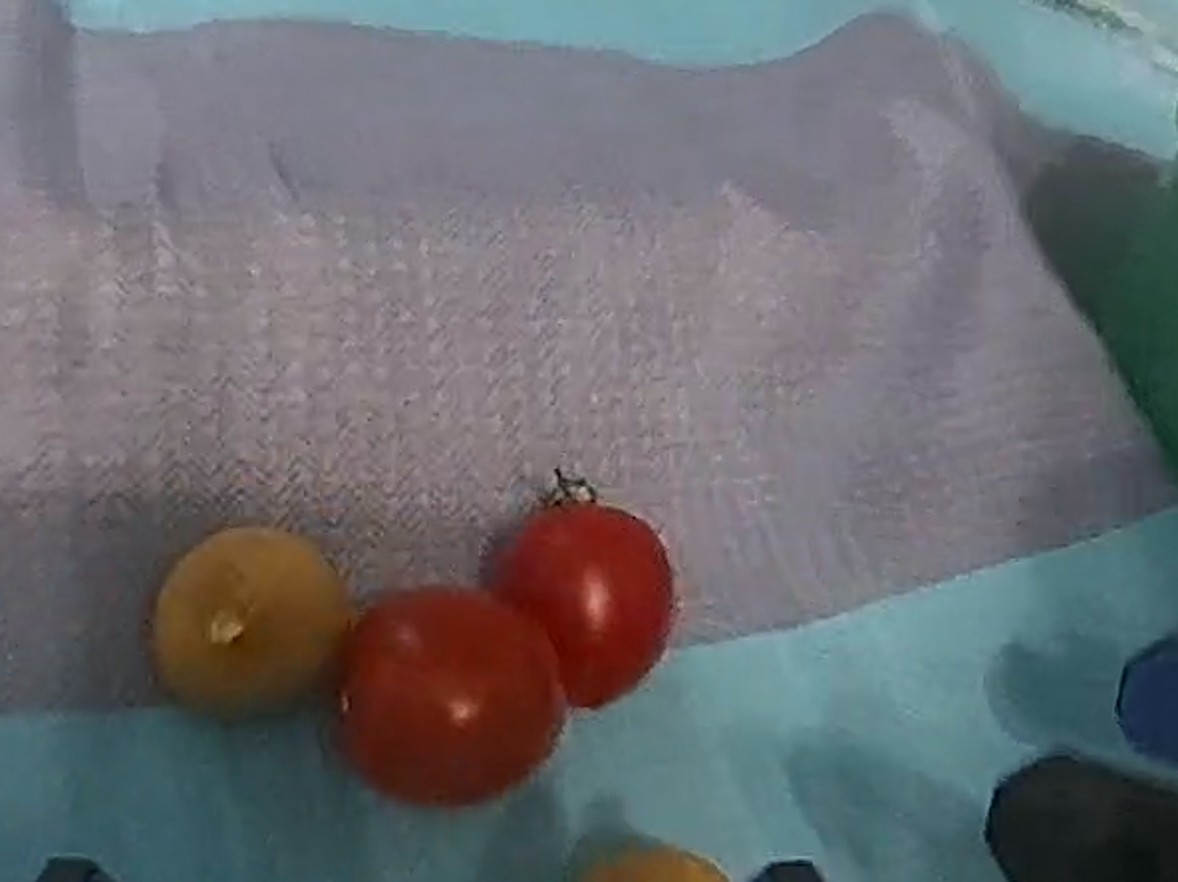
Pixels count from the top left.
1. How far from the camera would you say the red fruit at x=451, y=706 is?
15.8 cm.
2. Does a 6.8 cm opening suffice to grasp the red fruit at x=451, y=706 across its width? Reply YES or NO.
YES
